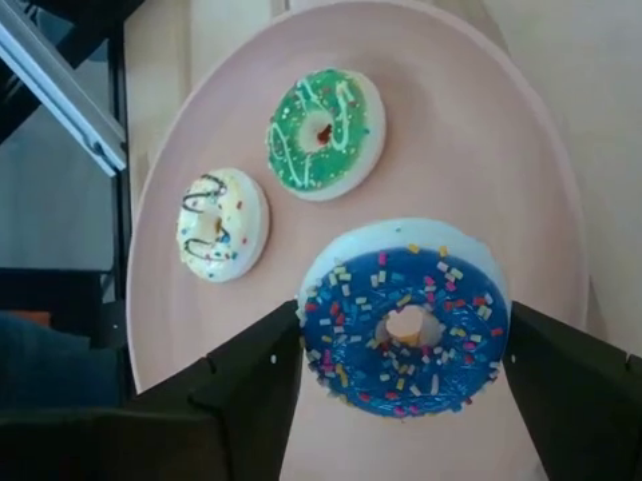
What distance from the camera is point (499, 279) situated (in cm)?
8.8

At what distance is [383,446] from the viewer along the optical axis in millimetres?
144

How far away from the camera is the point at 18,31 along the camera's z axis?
257 mm

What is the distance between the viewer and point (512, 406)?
0.118 metres

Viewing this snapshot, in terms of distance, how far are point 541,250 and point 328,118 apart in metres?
0.087

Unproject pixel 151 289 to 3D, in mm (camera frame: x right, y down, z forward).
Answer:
(-77, 23, 208)

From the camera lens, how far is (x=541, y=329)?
83 millimetres

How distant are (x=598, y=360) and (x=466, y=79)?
0.088 meters

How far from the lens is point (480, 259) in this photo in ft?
0.282

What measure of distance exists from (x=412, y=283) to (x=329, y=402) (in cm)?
9.1

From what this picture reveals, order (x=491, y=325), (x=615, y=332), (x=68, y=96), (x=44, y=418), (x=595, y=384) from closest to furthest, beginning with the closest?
(x=44, y=418), (x=595, y=384), (x=491, y=325), (x=615, y=332), (x=68, y=96)

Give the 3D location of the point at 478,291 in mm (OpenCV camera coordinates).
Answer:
(32, 10, 85)

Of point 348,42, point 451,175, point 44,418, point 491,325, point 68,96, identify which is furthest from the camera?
point 68,96

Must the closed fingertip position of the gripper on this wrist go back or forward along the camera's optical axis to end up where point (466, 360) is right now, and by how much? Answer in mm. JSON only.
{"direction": "back", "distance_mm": 17}

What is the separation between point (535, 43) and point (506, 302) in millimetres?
93

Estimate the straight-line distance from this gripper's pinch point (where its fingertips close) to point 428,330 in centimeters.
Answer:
1.7

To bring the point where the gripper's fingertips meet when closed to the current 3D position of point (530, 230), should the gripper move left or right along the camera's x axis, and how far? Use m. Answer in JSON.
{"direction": "right", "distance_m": 0.035}

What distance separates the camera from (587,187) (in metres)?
0.119

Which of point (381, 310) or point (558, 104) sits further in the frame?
point (558, 104)

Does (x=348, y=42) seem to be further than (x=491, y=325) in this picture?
Yes

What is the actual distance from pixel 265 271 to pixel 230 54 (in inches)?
3.67

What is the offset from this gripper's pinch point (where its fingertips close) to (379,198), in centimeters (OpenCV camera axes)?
(0.0, -3.4, 4.6)

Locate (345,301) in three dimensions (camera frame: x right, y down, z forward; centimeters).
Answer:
(0.5, 1.3, 9.0)

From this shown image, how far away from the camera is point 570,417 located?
0.237 ft

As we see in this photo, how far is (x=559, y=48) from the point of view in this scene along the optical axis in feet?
0.421

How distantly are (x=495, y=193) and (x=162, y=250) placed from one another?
15.2cm

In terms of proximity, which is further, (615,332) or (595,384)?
(615,332)
